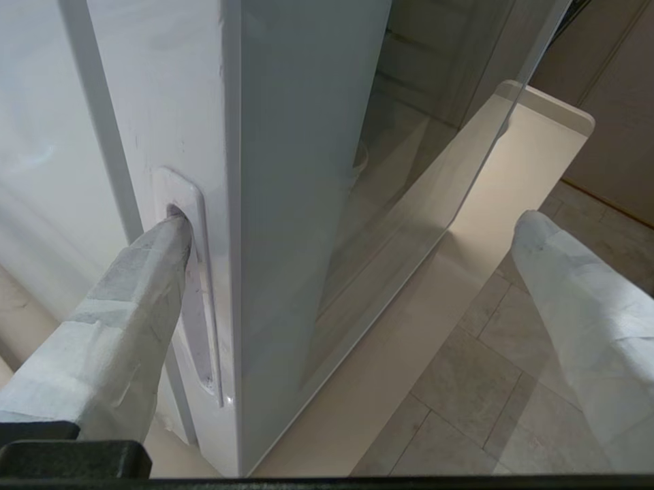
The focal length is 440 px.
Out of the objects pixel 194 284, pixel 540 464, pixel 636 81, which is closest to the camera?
pixel 194 284

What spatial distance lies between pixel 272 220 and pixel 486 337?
1.628m

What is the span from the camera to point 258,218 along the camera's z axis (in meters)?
0.120

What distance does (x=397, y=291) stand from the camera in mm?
492

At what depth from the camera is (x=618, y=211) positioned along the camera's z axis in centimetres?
215.5

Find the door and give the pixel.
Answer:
(289, 203)

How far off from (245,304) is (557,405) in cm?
165.6

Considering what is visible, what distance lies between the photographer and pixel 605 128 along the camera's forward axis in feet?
6.361

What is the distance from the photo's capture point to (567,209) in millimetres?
2096

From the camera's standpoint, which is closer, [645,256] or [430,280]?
[430,280]

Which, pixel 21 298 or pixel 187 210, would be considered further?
pixel 21 298

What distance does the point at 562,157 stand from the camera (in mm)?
728

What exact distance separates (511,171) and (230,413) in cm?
60.5

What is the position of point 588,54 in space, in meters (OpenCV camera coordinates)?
(1.051, -0.765, 1.810)

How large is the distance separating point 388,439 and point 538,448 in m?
0.493

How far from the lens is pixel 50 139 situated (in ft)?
0.490

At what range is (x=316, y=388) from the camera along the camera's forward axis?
14.61 inches

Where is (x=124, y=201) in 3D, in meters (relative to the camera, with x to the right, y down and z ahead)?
(-0.066, -0.014, 0.143)
